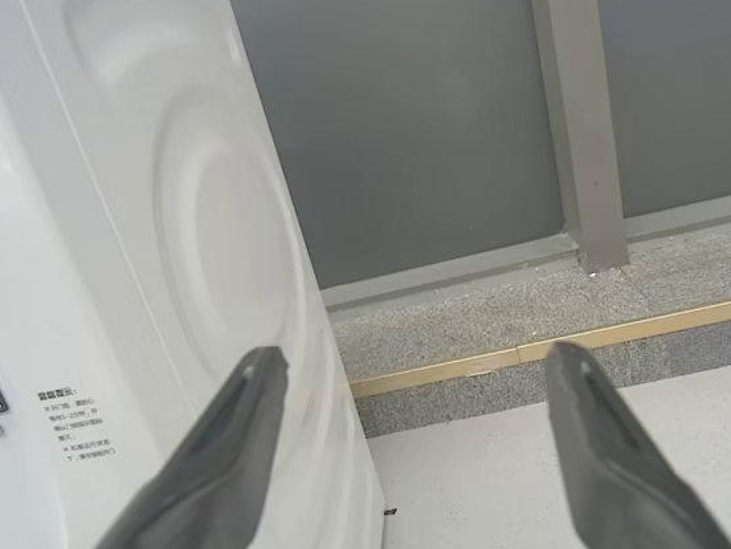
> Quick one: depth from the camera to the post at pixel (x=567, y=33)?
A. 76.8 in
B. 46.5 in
B
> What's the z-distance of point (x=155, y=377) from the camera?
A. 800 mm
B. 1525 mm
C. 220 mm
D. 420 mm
D
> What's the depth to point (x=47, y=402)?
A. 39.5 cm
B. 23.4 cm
A
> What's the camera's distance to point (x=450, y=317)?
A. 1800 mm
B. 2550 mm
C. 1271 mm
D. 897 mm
C
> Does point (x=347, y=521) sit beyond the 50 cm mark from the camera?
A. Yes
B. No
A
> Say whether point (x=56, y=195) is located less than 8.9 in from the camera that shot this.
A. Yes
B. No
B
